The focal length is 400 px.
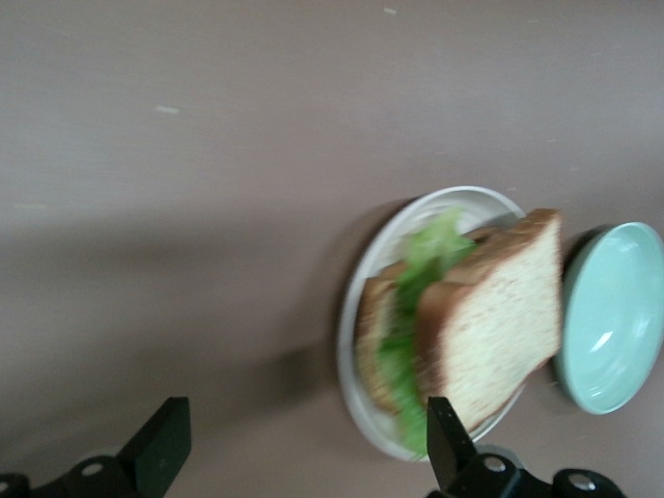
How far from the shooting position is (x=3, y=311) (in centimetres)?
18.0

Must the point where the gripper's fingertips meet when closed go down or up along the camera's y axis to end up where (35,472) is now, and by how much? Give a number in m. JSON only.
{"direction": "down", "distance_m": 0.043}

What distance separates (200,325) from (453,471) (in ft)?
0.512

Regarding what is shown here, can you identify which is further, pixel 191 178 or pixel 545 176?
pixel 545 176

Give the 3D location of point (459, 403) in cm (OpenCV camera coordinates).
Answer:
(7.4, 9.0, 24.1)

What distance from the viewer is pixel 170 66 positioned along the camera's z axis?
0.203 m

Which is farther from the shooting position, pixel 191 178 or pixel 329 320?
pixel 329 320

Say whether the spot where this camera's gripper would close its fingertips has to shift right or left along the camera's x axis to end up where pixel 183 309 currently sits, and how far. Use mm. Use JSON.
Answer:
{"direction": "left", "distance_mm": 73}

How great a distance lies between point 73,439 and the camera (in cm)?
19.9

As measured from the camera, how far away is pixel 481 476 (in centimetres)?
9.9

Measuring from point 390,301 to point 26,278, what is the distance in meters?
0.193

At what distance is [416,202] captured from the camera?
26.6 cm

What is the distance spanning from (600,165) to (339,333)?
330 mm

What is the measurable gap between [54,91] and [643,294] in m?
0.564

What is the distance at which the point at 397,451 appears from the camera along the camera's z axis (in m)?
0.286

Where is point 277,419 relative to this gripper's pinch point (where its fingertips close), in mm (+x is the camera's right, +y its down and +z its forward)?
(-27, 43, 89)

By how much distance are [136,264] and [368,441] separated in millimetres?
203

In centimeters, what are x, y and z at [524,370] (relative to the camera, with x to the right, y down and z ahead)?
(13.0, 8.1, 27.6)

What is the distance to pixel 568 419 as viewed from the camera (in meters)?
0.425

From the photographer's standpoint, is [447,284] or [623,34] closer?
[447,284]

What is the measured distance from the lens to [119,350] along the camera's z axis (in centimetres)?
20.5

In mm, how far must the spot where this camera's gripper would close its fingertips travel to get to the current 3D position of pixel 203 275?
99

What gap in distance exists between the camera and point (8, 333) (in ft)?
0.595

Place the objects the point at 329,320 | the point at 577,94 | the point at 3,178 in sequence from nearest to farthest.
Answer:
the point at 3,178
the point at 329,320
the point at 577,94

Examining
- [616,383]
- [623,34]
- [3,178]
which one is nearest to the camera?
[3,178]

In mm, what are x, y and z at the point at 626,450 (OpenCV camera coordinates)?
(364, 247, 500)

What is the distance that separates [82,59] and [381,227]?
190mm
